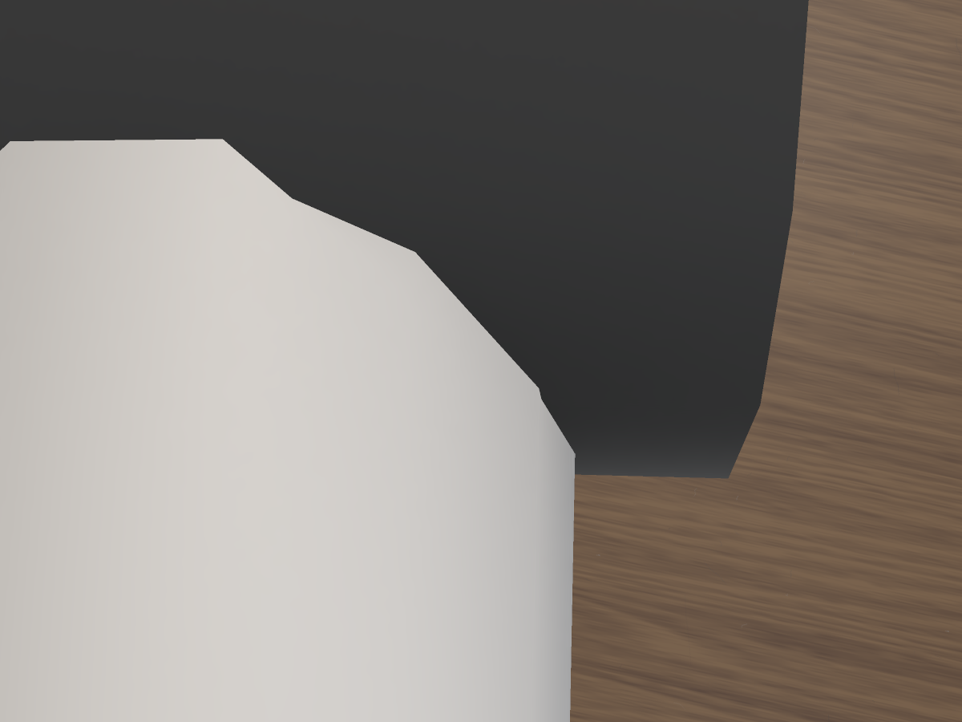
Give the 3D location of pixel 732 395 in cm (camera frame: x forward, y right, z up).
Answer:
(18.6, 2.4, -0.3)

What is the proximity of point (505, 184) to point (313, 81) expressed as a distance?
19 millimetres

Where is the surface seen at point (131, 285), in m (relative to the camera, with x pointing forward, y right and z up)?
(0.166, -0.030, 0.006)

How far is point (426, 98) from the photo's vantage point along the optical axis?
0.550 feet

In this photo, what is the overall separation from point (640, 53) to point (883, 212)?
1208 mm

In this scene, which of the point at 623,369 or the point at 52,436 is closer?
the point at 52,436

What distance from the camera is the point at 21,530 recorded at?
160mm

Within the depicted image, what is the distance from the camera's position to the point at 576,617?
4.272 ft

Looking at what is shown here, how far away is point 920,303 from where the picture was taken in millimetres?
1333

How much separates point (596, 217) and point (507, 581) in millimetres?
35

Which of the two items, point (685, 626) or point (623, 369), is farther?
point (685, 626)

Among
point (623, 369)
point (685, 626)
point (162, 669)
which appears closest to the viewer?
point (162, 669)

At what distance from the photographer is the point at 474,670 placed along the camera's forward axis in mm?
173

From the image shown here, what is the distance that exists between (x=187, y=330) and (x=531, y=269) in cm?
3.2

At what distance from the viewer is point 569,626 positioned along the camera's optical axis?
0.647 ft

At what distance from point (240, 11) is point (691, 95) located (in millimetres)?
39

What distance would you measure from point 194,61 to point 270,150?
0.033 feet

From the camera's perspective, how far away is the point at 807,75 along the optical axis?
53.40 inches

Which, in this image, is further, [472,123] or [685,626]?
[685,626]

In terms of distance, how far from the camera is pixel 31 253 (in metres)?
0.167

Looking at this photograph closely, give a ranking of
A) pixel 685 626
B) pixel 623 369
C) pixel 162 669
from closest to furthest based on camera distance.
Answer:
pixel 162 669, pixel 623 369, pixel 685 626

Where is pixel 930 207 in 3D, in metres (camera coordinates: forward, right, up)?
(1.343, 0.312, 0.106)

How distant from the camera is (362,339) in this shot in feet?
0.559
